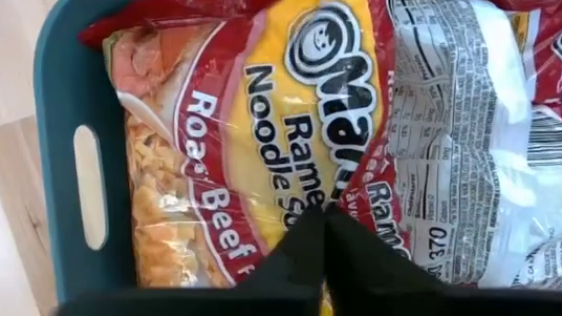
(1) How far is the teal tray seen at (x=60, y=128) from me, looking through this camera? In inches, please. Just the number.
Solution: 4.8
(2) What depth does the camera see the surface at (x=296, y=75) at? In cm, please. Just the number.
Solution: 11.0
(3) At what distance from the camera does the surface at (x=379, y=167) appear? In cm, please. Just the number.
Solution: 11.4
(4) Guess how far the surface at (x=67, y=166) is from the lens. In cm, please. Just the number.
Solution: 12.5
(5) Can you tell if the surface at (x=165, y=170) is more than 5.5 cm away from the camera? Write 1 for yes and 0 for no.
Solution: 1
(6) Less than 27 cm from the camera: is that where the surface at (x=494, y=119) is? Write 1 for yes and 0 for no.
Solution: 1
